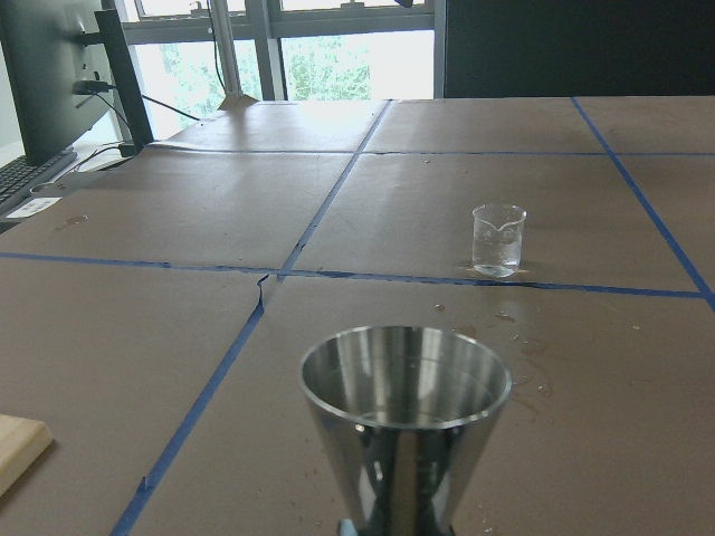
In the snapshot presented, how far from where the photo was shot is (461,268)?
529 mm

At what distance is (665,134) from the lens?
0.866 meters

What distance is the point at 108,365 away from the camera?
1.395 feet

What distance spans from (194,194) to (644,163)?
65.6cm

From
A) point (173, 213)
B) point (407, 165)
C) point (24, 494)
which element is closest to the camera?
point (24, 494)

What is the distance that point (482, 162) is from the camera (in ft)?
2.625

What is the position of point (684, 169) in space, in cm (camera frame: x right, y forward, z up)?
(45.8, 72.7, 14.3)

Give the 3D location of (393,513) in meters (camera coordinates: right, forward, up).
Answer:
(0.011, 0.166, -0.077)

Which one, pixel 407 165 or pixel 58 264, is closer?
pixel 58 264

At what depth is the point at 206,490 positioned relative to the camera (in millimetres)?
317

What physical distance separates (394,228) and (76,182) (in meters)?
0.645

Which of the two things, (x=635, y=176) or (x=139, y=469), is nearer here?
(x=139, y=469)

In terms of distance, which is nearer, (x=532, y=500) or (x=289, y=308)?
(x=532, y=500)

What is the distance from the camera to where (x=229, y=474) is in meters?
0.327

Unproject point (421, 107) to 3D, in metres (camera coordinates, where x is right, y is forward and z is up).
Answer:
(0.138, 1.126, 0.354)

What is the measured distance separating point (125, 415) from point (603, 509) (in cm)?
31.9

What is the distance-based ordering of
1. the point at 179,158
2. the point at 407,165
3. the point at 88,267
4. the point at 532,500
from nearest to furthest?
the point at 532,500, the point at 88,267, the point at 407,165, the point at 179,158

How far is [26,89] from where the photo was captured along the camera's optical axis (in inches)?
29.82

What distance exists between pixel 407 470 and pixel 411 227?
479 mm

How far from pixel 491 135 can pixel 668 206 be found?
36.1cm

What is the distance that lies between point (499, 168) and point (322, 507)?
603 mm

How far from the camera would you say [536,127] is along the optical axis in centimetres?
94.3

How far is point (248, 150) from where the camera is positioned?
92.7 cm
